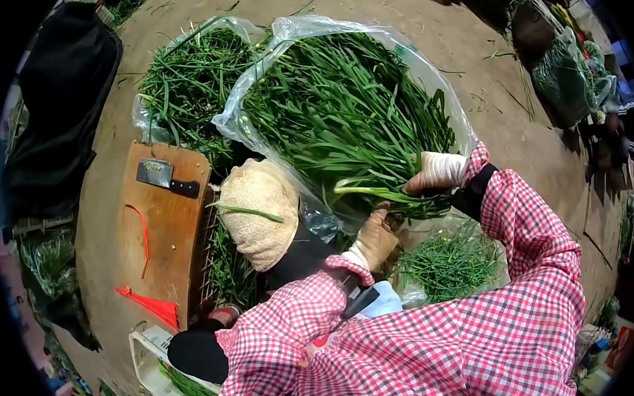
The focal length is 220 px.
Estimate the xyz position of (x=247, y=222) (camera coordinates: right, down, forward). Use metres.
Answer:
(-0.112, 0.040, 0.339)

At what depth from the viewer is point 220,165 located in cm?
62.0

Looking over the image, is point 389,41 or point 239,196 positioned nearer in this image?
point 239,196

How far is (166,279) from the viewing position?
1.641 ft

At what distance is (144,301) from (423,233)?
1022 mm

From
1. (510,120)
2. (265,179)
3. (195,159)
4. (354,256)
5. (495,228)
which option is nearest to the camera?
(495,228)

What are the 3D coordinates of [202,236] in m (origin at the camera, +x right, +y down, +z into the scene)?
(-0.331, 0.109, 0.569)

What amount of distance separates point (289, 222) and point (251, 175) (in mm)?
106

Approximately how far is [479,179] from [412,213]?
13.7 centimetres

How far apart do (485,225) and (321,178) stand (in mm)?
323

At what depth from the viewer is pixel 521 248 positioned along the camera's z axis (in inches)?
8.22

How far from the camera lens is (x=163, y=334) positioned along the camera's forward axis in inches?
21.59

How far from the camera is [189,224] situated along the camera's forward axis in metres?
0.500

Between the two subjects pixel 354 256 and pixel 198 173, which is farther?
pixel 198 173

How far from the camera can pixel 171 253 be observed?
0.500 metres

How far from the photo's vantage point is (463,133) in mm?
404

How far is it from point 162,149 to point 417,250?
898 millimetres

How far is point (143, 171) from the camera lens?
0.501 meters

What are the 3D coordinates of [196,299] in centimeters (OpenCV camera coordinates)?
(-41.3, 34.0, 60.8)

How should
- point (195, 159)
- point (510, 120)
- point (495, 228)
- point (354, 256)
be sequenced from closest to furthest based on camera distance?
1. point (495, 228)
2. point (354, 256)
3. point (195, 159)
4. point (510, 120)

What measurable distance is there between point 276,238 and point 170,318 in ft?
1.681

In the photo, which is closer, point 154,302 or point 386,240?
point 386,240

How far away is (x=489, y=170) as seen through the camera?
26.2 cm
